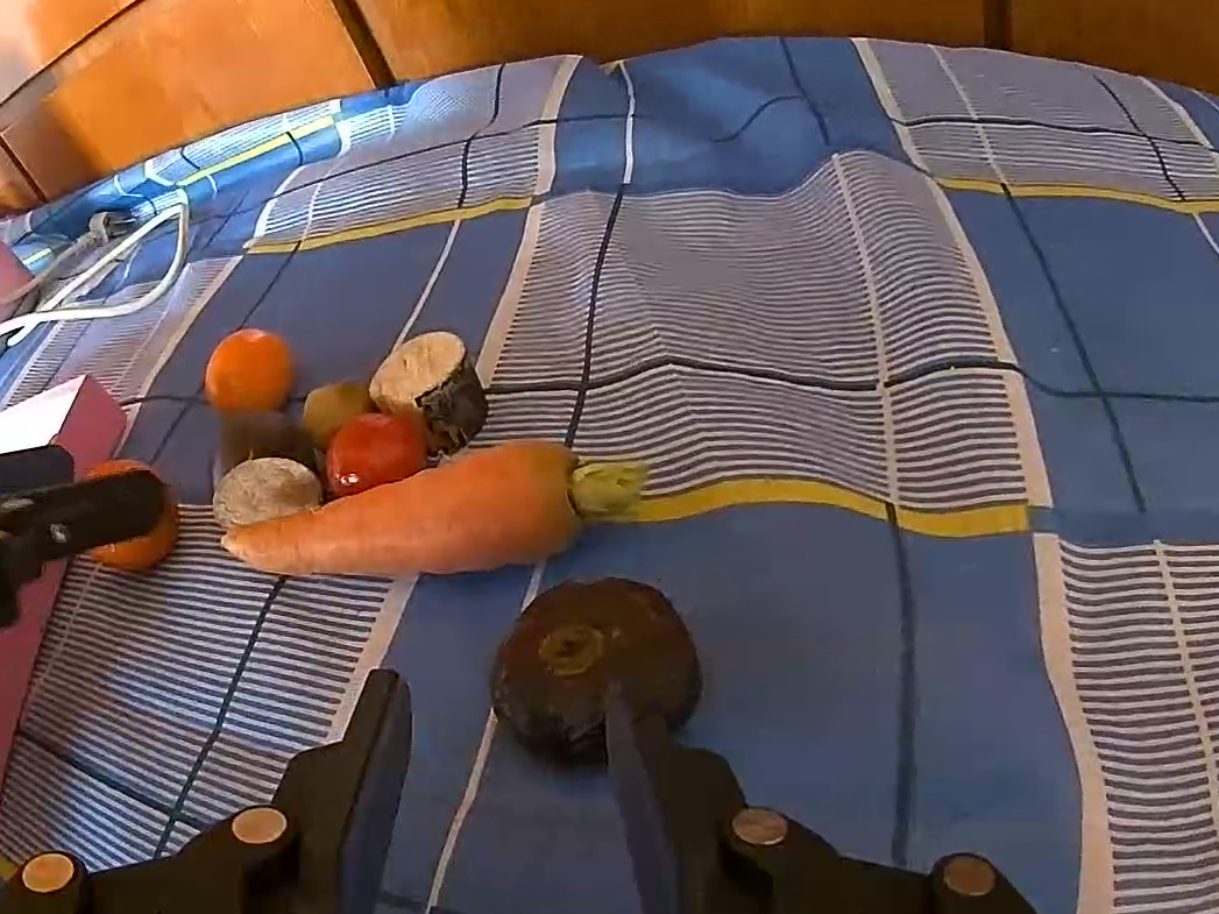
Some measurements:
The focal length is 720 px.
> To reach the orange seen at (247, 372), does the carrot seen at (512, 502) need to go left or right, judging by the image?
Left.
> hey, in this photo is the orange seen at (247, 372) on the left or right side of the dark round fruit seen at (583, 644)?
Left.
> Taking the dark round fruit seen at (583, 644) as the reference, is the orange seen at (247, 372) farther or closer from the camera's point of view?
Farther.
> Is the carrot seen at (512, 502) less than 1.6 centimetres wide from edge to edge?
No.
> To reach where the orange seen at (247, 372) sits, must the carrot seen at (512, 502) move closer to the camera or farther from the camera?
Farther.
